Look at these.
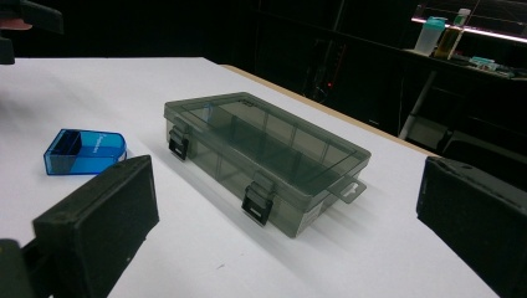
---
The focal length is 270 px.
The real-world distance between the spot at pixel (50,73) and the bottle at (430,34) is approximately 142.0 cm.
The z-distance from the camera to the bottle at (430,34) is 122.4 cm.
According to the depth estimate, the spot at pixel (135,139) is 31.1 cm from the camera.
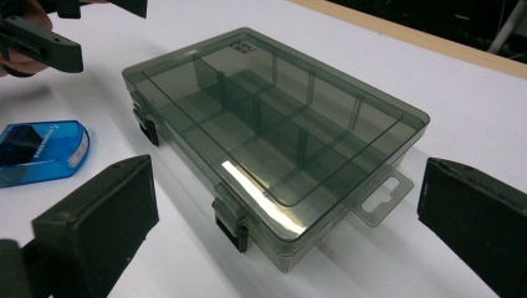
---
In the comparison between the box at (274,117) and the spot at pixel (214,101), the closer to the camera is the box at (274,117).
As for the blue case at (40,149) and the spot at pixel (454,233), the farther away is the blue case at (40,149).
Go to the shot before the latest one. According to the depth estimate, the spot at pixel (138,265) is 17.9 cm from the camera.
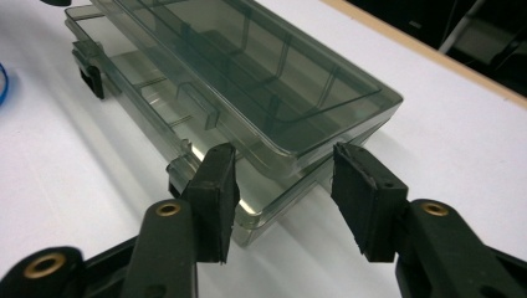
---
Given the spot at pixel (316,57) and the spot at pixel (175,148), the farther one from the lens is the spot at pixel (316,57).
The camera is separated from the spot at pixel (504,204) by 19.5 cm.
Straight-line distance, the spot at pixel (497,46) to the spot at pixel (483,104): 137.1 cm.
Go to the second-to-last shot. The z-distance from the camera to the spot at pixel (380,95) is 19.6 cm.
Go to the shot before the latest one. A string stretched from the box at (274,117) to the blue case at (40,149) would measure 18.3 cm.
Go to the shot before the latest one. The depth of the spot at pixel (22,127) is 21.7 cm.
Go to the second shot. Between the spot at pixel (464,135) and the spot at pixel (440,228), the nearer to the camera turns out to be the spot at pixel (440,228).
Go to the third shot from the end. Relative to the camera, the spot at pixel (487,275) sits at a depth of 6.8 cm.
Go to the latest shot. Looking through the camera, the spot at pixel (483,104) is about 27.6 cm away.
